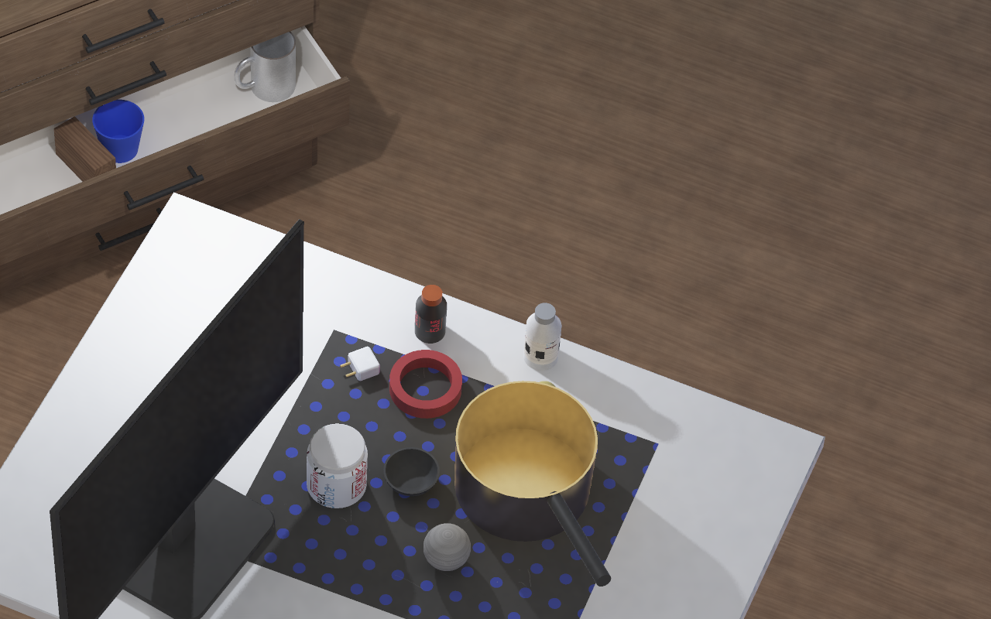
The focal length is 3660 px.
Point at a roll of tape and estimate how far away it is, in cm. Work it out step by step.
Pixel: (423, 405)
Edges: (389, 384), (461, 384)
Apparent span = 461 − 389 = 72 px
Real span ≈ 10.4 cm
Distance = focal length × real span / apparent span = 3660 × 10.4 / 72 = 528.7 cm
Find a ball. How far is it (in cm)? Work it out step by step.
Pixel: (447, 547)
Edges: (423, 547), (470, 547)
Apparent span = 470 − 423 = 47 px
Real span ≈ 6.5 cm
Distance = focal length × real span / apparent span = 3660 × 6.5 / 47 = 506.2 cm
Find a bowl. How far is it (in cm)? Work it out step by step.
Pixel: (411, 471)
Edges: (383, 471), (439, 471)
Apparent span = 439 − 383 = 56 px
Real span ≈ 7.9 cm
Distance = focal length × real span / apparent span = 3660 × 7.9 / 56 = 516.3 cm
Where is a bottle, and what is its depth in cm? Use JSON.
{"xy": [542, 338], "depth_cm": 528.0}
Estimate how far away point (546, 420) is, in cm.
524.9
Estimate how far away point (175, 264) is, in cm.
542.7
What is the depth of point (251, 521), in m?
5.152
